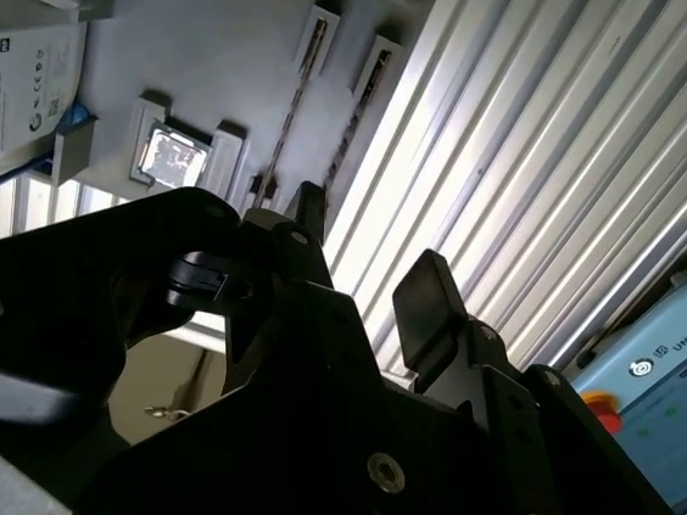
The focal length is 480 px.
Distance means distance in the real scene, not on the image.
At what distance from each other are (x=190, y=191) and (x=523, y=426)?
8.4 centimetres

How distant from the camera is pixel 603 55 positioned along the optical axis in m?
0.274

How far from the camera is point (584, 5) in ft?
0.858

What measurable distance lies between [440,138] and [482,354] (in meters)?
0.219

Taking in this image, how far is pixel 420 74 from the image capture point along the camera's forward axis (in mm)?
282

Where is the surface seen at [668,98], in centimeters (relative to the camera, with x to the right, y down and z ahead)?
(19.6, -9.6, 28.5)

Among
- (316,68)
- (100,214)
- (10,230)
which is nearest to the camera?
(100,214)

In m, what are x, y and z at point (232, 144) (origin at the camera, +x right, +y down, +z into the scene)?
(-0.067, -0.068, 0.290)

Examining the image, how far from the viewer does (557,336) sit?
1.247 ft

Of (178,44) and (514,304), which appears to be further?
(514,304)

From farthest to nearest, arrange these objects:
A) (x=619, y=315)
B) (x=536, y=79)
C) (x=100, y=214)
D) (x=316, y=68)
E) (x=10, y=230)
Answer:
(x=619, y=315) > (x=10, y=230) > (x=536, y=79) > (x=316, y=68) > (x=100, y=214)

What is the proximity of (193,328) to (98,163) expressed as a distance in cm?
14.4

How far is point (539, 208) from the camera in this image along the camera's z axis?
324 millimetres

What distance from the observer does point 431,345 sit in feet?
0.410

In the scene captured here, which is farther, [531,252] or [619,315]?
[619,315]

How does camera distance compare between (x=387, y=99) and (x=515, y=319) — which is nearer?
(x=387, y=99)

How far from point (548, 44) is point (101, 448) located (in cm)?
29.5

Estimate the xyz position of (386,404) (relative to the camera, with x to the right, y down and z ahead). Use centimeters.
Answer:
(0.7, 2.3, 7.4)

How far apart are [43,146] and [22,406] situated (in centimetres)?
25.4

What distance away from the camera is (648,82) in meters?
0.281

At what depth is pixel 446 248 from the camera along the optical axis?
0.342 metres

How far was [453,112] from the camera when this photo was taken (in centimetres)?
29.3

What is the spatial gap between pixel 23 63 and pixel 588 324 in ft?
1.306
